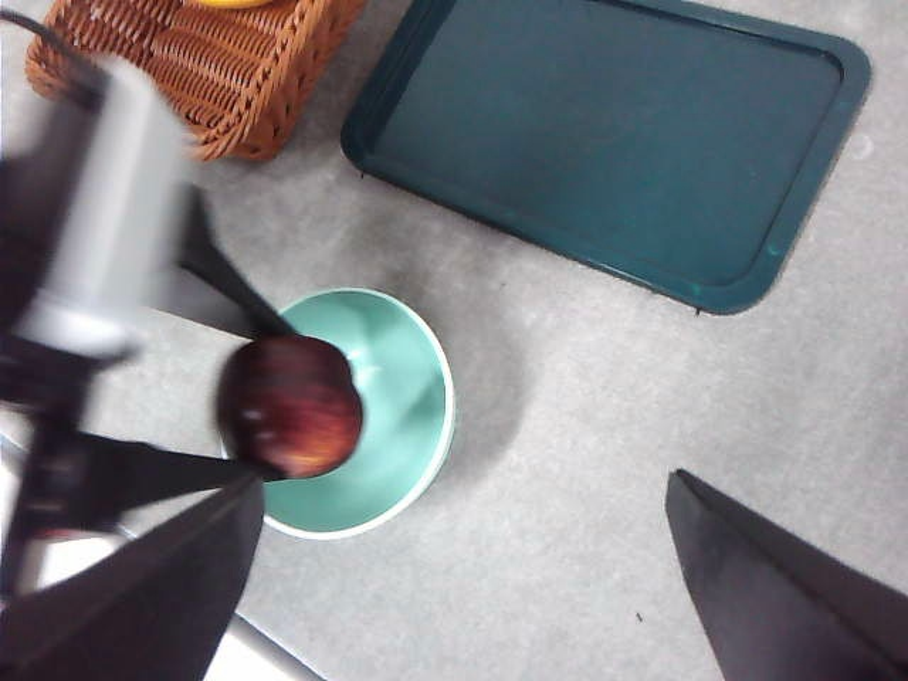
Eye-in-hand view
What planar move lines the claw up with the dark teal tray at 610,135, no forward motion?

Shift 8.2 cm to the right and 4.8 cm up.

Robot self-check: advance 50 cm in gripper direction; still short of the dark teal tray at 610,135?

no

